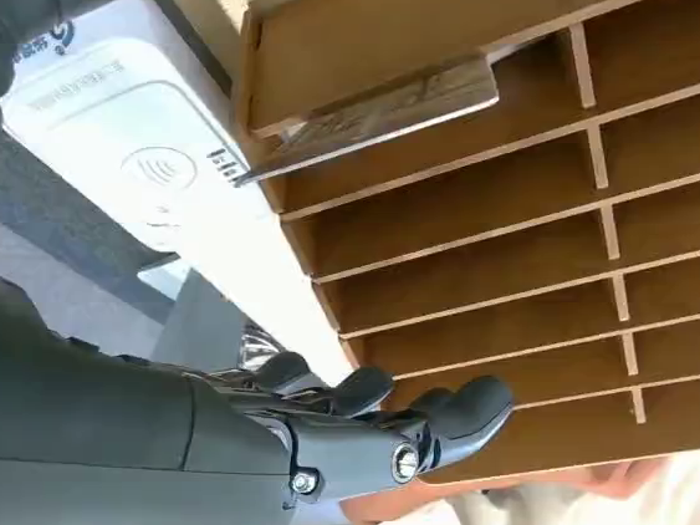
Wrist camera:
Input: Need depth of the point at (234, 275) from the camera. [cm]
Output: Around 34.0 cm.
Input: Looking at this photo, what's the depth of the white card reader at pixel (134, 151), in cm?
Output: Around 21.8 cm.
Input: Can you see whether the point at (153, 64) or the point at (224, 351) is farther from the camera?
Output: The point at (224, 351).
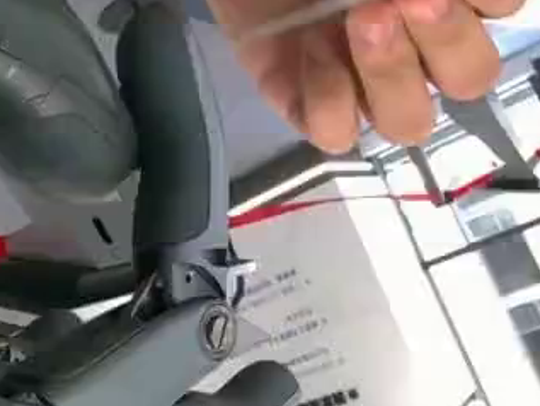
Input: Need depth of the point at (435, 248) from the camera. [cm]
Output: Around 522.2 cm.
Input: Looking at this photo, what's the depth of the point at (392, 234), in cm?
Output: Around 519.4 cm.
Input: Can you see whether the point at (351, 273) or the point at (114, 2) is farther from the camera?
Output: The point at (351, 273).
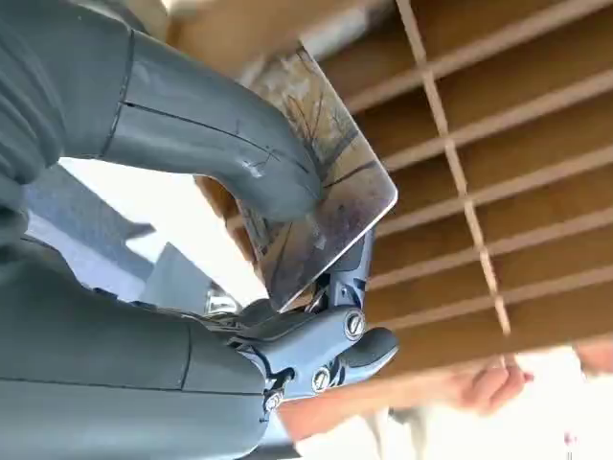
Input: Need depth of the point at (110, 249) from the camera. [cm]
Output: Around 158.0 cm.
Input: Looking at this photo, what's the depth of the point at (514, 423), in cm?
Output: Around 70.1 cm.
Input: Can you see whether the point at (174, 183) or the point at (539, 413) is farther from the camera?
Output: The point at (539, 413).
